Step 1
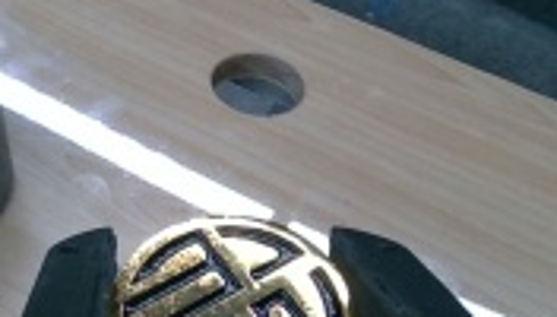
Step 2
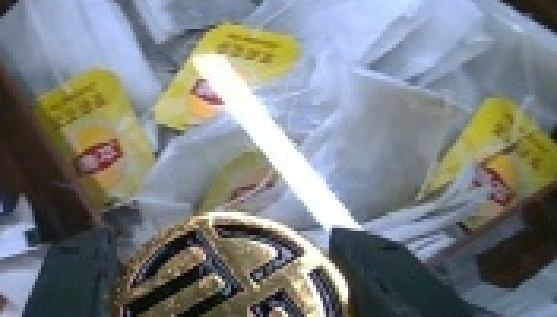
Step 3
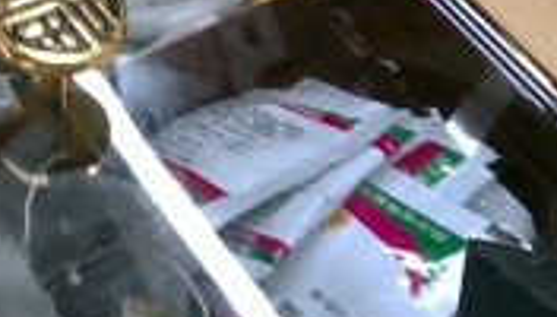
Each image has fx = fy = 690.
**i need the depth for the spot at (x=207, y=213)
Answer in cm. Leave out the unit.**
17.8

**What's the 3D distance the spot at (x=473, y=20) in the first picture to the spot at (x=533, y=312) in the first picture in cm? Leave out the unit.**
140.2

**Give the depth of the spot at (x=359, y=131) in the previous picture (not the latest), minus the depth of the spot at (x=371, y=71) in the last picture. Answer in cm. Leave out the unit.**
-10.8

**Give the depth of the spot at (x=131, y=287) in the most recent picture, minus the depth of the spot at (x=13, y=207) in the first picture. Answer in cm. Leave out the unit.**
-13.6

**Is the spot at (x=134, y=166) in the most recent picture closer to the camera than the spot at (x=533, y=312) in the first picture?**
Yes

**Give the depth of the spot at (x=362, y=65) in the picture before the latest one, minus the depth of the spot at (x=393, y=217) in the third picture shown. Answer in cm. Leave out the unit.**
-3.2

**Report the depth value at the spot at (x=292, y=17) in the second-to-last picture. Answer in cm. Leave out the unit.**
17.4

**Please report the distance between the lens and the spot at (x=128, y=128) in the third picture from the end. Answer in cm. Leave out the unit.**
33.5

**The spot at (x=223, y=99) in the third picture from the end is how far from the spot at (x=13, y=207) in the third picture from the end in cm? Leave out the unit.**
12.4

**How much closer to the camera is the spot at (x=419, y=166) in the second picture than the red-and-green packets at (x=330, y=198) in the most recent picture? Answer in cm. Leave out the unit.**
3.0

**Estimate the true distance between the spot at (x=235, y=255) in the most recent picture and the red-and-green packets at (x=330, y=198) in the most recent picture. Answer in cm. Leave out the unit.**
3.4

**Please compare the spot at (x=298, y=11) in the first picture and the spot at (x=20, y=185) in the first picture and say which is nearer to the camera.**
spot at (x=20, y=185) in the first picture

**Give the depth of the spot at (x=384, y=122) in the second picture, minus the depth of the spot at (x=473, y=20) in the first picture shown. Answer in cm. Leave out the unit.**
-146.7

